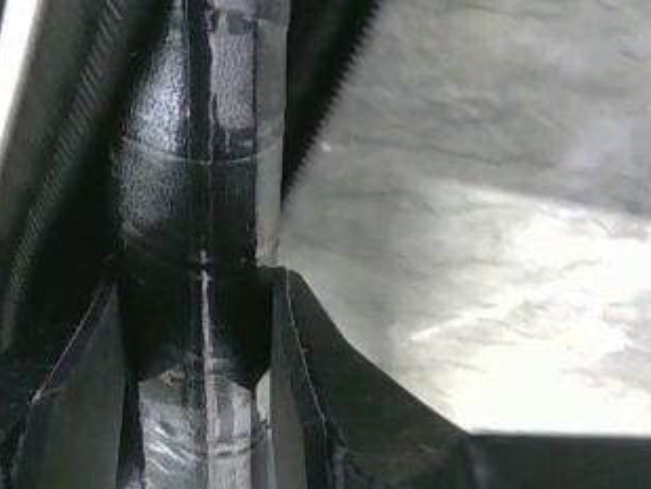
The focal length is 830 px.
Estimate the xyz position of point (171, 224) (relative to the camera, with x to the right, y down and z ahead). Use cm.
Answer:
(-2.2, -0.3, 11.7)

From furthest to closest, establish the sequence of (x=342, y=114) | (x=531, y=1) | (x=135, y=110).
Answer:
(x=342, y=114)
(x=531, y=1)
(x=135, y=110)

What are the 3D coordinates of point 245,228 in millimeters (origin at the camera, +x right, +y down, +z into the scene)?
(-12, -2, 123)

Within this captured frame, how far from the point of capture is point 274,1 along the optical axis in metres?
0.103

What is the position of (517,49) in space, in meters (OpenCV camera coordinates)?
(0.032, -0.033, 0.143)

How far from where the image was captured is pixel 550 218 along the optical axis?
0.542 feet

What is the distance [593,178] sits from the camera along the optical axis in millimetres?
156

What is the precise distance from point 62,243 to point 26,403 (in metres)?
0.035

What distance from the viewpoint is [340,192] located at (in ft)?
0.589

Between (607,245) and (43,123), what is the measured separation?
0.114 m

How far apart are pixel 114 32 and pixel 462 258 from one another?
110 millimetres

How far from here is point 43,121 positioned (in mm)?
91

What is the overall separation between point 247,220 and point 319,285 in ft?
0.269

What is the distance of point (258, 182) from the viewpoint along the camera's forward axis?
0.393 feet

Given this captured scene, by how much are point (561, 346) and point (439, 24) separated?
0.081m

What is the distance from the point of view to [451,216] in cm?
17.3

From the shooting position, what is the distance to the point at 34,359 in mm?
96

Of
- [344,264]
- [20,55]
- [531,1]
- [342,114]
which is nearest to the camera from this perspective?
[20,55]

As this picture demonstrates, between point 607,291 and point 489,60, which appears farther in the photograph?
point 607,291

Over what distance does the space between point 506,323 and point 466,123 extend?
0.053 meters

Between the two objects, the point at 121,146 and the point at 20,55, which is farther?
the point at 121,146

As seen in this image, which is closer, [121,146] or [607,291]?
[121,146]

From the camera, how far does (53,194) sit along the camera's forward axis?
102 mm
